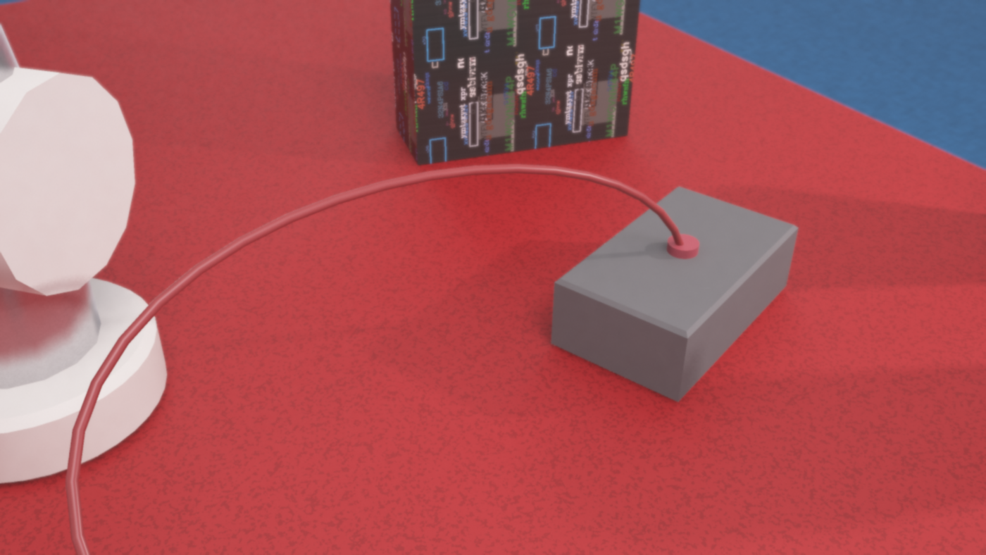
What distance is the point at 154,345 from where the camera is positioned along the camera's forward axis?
0.448 m

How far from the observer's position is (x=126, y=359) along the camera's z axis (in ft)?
1.412

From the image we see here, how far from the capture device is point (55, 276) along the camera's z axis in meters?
0.383

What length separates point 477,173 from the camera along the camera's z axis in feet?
1.312

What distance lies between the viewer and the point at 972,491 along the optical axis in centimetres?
41.7

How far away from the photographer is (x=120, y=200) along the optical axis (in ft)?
1.365

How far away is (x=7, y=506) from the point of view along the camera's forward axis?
40.5 cm

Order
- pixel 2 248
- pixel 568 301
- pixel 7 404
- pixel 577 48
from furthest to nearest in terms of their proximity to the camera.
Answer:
pixel 577 48, pixel 568 301, pixel 7 404, pixel 2 248

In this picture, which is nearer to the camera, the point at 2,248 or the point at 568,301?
the point at 2,248

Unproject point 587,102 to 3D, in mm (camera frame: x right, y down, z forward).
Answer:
(65, -120, 675)

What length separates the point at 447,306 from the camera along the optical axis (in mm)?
526

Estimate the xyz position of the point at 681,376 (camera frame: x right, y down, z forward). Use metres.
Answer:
(0.087, 0.046, 0.452)

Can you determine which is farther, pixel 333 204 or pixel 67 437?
pixel 67 437

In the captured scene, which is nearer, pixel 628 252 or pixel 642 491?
pixel 642 491

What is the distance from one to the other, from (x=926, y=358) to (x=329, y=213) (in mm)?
348

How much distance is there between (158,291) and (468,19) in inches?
9.90

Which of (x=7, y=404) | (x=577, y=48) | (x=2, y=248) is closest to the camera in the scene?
(x=2, y=248)

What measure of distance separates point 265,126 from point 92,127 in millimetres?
323

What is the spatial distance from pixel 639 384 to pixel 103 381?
25.1cm

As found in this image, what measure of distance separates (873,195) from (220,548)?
458mm

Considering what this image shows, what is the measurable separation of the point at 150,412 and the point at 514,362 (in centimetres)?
17.3

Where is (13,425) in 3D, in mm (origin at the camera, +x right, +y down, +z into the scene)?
(-195, 60, 398)

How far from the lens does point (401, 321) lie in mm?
514
